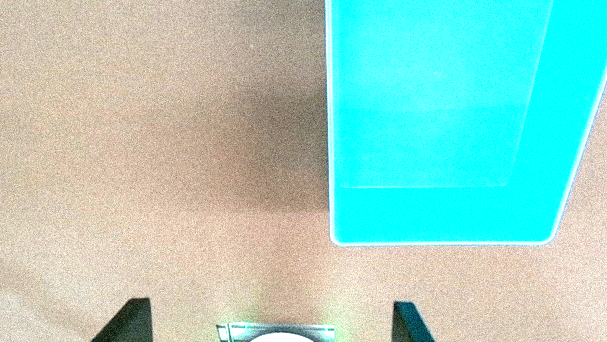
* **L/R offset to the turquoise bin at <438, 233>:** Right: 16.5 centimeters.
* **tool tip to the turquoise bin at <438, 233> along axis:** 28.7 centimeters.
